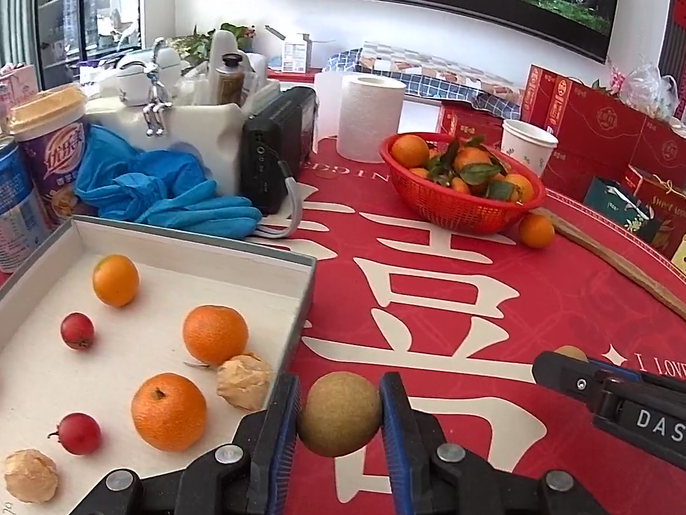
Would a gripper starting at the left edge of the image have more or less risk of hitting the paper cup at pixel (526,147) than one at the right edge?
Less.
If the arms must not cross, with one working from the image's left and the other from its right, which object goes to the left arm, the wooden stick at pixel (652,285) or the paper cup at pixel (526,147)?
The paper cup.
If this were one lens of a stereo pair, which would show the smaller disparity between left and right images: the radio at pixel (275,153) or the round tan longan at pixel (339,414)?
The radio.
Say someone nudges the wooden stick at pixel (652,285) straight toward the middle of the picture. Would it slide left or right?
Left.
